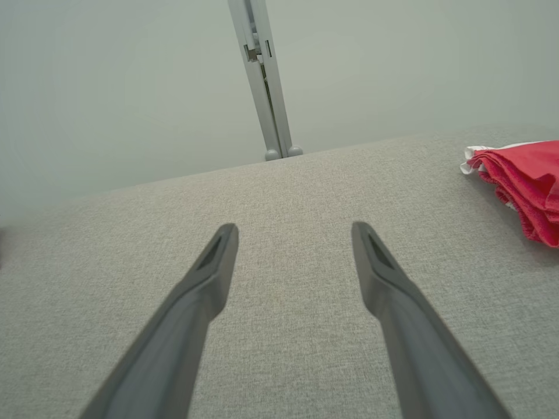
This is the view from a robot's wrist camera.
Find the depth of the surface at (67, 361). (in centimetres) Roughly 22.5 cm.
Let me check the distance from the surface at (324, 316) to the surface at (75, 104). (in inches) I get 33.8 in.
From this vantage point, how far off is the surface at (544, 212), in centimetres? The surface at (544, 212) sits about 20.1 cm away.
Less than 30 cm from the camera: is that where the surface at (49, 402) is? Yes.
